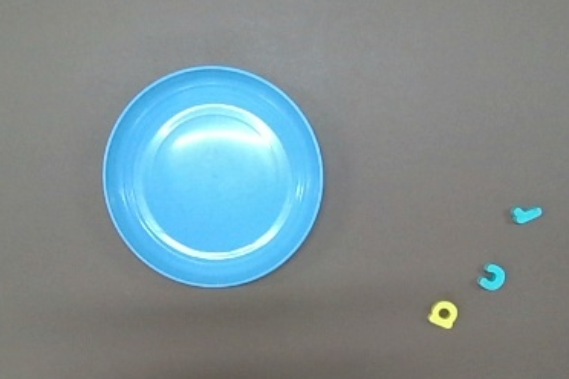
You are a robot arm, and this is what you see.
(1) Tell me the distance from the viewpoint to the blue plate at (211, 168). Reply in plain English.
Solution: Looking through the camera, the blue plate at (211, 168) is about 0.549 meters away.
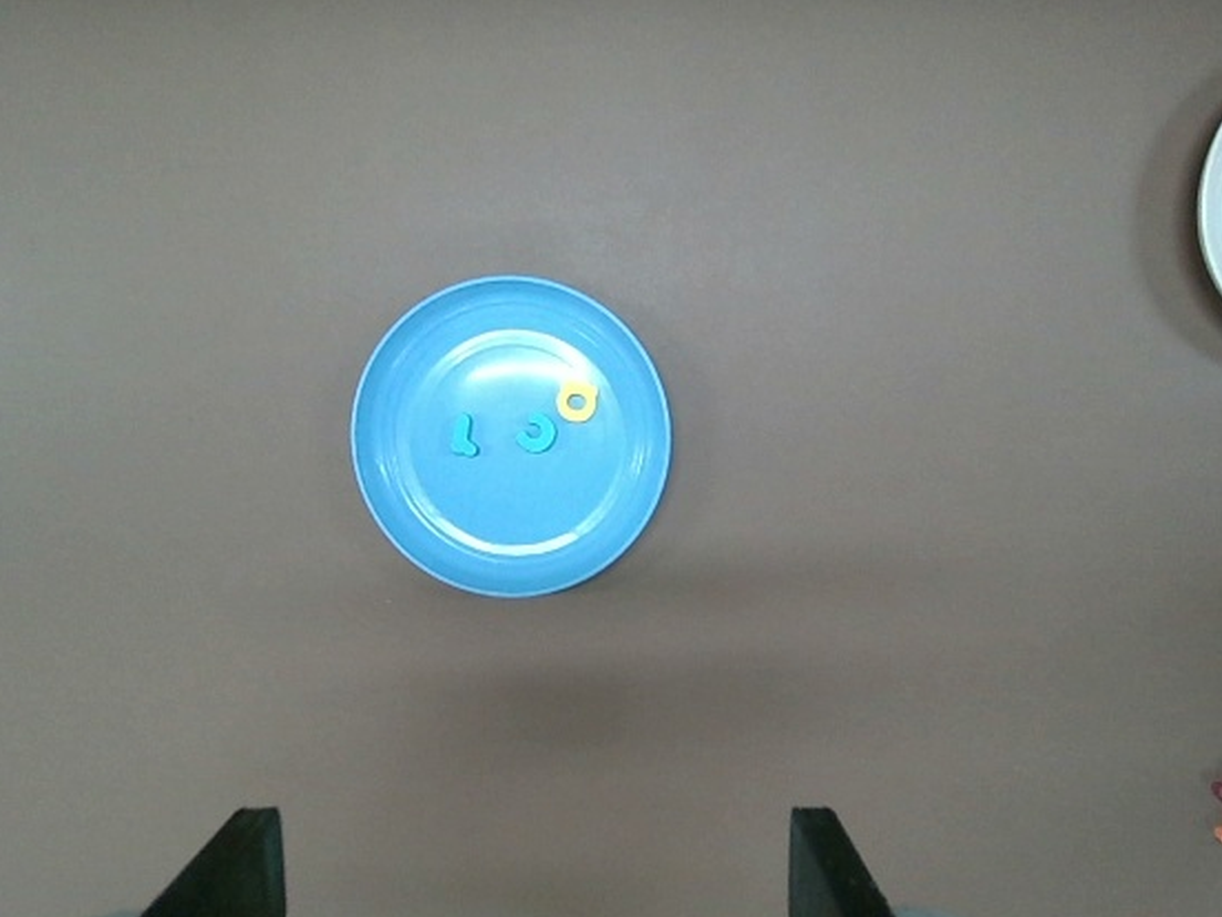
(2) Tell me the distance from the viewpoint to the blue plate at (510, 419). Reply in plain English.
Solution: Looking through the camera, the blue plate at (510, 419) is about 0.545 meters away.
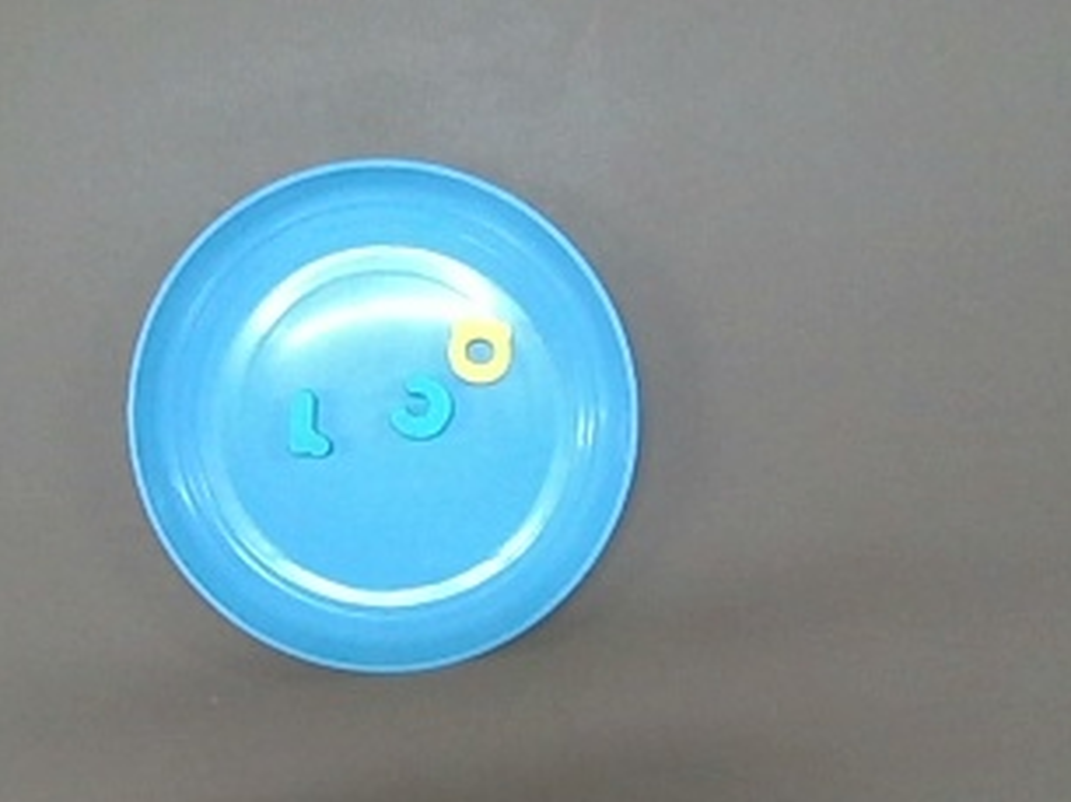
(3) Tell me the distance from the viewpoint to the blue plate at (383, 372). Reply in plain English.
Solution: Looking through the camera, the blue plate at (383, 372) is about 0.540 meters away.
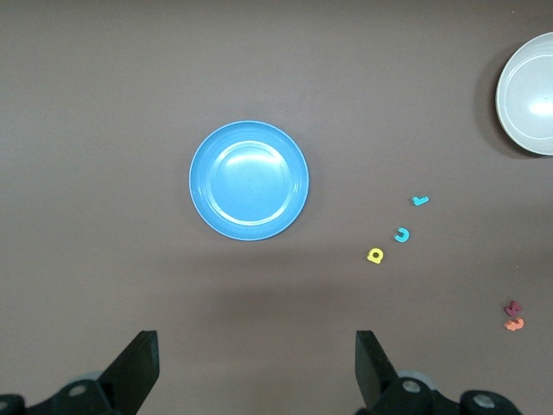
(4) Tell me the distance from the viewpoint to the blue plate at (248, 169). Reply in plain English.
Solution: Looking through the camera, the blue plate at (248, 169) is about 0.569 meters away.
